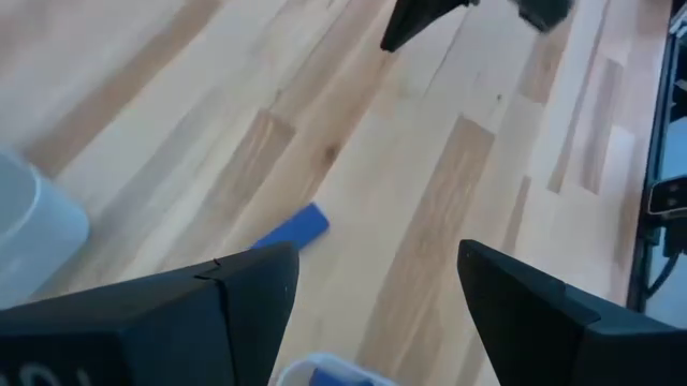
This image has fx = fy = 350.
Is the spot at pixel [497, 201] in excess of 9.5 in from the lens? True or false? True.
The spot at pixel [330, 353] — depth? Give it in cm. ~26.8 cm.
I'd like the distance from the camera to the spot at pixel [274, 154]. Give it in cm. ~30.9 cm.
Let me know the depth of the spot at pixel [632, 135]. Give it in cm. ~42.7 cm.
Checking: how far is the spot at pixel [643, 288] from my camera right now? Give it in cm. ~35.0 cm.
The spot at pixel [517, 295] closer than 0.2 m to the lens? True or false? True.
